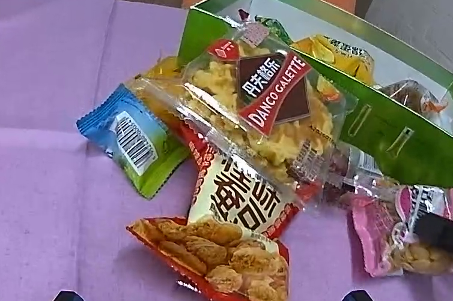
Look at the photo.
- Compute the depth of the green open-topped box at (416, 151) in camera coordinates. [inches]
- 9.8 in.
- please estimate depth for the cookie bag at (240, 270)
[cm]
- 16.9 cm or so.
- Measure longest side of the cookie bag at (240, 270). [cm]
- around 7.8 cm
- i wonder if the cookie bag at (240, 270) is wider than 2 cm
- yes
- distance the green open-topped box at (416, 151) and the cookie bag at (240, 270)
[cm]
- That's roughly 17.6 cm.
